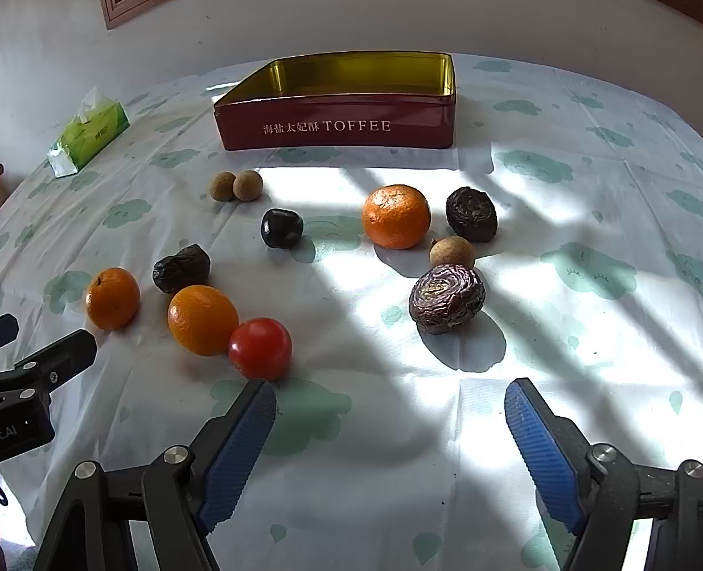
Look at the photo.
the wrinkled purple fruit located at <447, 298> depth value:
15.7 cm.
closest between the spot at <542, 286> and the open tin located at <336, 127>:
The spot at <542, 286>.
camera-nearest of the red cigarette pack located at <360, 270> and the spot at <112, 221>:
No red cigarette pack visible.
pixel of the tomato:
<260, 348>
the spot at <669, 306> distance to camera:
15.9 cm.
